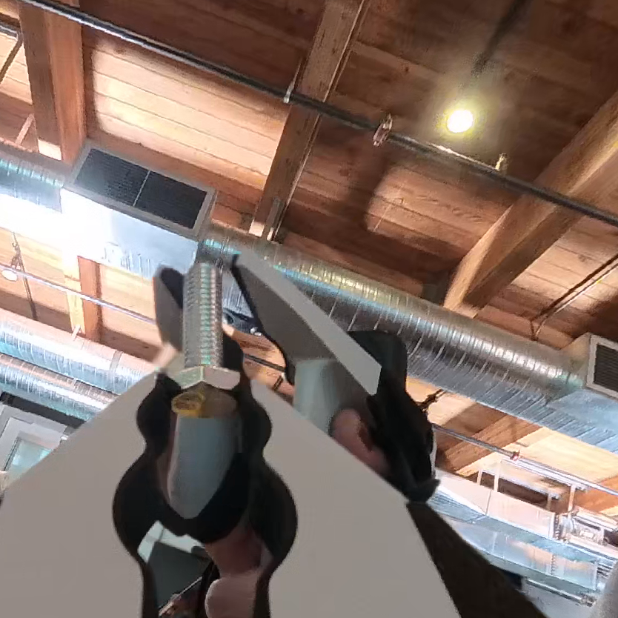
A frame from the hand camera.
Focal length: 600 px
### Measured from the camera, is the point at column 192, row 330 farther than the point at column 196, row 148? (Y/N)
N

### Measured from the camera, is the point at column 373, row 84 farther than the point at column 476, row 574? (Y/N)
Y

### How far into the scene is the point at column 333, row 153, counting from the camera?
Roughly 3.50 m from the viewpoint.

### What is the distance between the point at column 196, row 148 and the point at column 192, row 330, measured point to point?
About 3.69 m.

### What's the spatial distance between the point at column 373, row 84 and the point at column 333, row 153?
Around 0.44 m, point to point.

